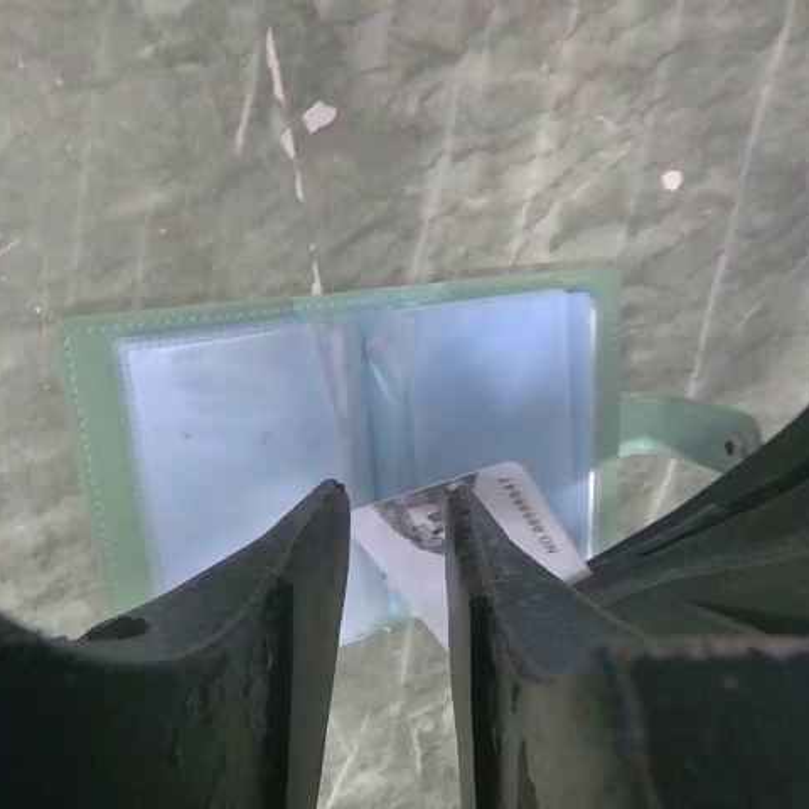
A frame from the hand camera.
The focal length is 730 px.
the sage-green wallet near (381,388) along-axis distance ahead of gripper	2.1 in.
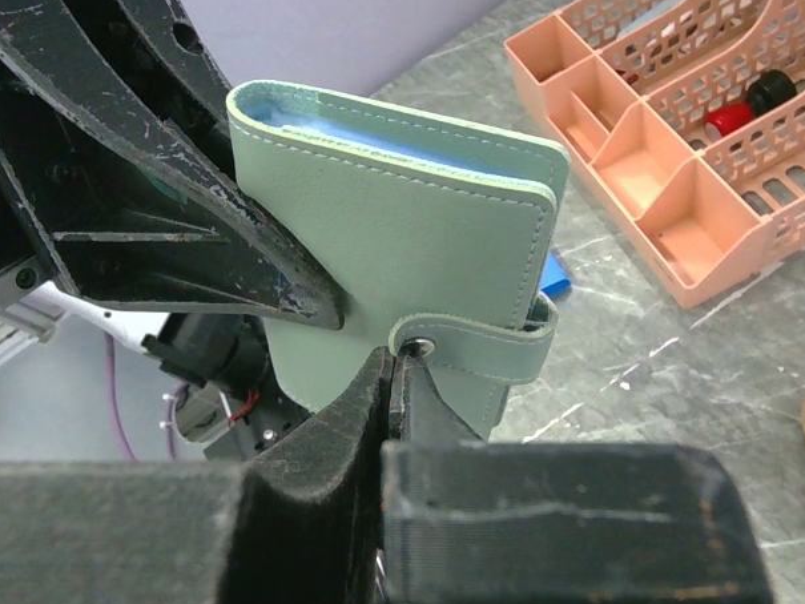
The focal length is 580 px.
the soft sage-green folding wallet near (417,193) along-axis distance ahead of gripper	0.3 in.
